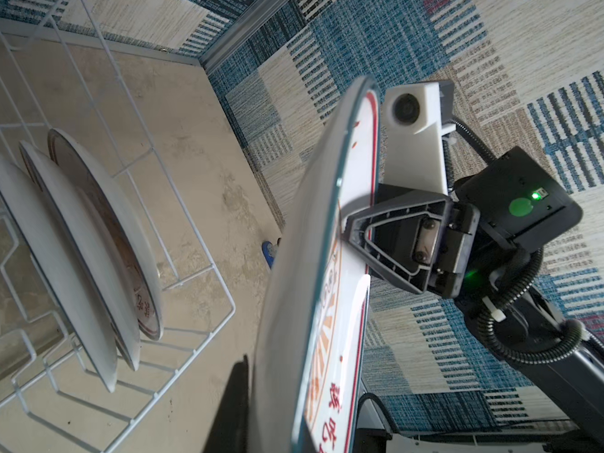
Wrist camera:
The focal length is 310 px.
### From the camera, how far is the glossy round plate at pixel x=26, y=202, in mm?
173

